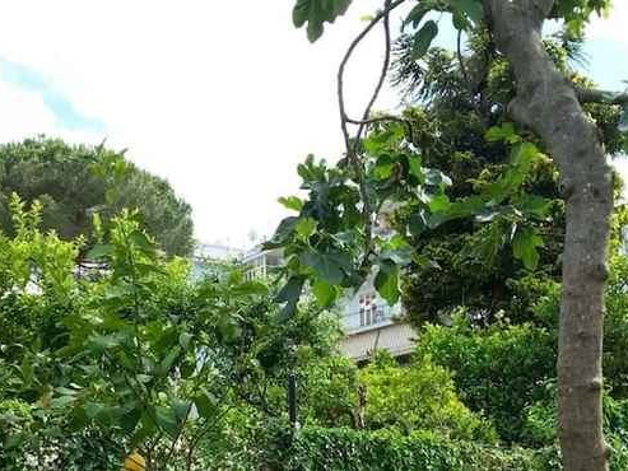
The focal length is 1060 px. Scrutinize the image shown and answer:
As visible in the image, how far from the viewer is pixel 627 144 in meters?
2.54

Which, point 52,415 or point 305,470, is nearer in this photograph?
point 52,415

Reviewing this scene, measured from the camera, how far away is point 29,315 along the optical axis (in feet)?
31.4

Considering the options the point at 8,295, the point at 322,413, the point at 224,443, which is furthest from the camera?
the point at 322,413

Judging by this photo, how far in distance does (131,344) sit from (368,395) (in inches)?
362

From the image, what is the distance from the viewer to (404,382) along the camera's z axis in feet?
39.1

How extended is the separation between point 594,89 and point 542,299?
1413 centimetres

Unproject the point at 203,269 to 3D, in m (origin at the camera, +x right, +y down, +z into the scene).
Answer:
(-1.60, 0.49, 15.35)

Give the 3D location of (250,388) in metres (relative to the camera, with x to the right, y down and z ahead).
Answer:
(-0.63, 1.52, 10.54)

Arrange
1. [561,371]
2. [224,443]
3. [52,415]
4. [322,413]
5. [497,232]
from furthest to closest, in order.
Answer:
1. [322,413]
2. [224,443]
3. [52,415]
4. [497,232]
5. [561,371]

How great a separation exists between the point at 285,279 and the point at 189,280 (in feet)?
34.4

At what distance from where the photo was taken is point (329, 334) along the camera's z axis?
13.2 metres

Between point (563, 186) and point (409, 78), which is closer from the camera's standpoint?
point (563, 186)

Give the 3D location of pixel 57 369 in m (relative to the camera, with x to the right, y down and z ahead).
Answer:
(-0.79, 0.42, 3.30)

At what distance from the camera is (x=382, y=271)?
86.2 inches

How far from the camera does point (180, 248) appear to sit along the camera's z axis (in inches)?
1083

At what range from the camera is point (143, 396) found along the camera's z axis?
2.62 metres

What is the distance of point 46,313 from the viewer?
950cm

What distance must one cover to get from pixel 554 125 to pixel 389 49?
52cm

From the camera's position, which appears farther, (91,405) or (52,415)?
(52,415)

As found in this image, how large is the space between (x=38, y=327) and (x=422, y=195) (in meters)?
7.65

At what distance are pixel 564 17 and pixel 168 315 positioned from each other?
1.47 metres

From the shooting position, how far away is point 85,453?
665cm
